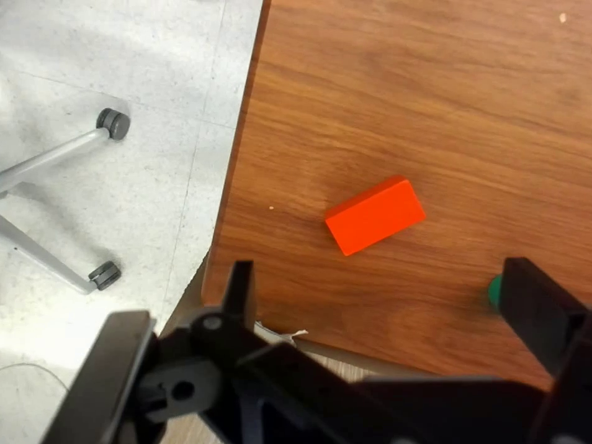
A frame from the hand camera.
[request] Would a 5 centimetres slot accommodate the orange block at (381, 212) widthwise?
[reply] Yes
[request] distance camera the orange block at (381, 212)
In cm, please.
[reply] 30.4 centimetres
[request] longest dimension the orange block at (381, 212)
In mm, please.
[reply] 60 millimetres
